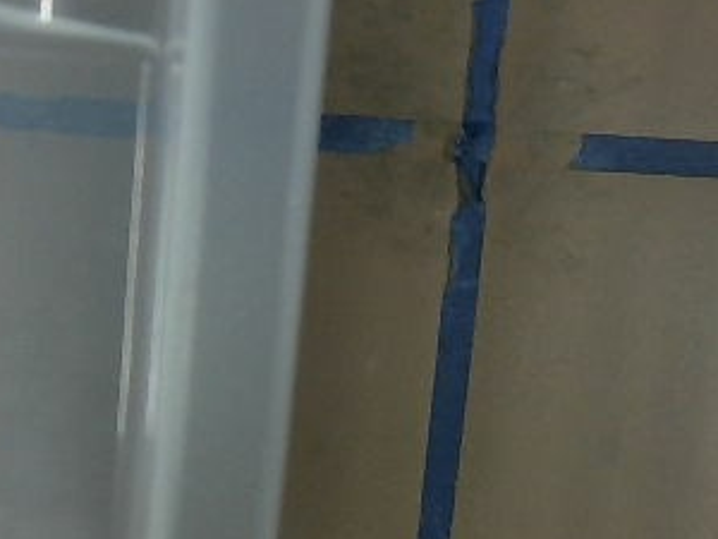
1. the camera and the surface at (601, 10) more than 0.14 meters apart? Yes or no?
Yes
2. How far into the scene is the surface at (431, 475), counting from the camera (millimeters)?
326
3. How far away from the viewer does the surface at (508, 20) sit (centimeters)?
29.8
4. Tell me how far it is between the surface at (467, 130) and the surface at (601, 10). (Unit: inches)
1.9
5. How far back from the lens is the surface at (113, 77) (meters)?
0.296
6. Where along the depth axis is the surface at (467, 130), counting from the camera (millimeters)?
304
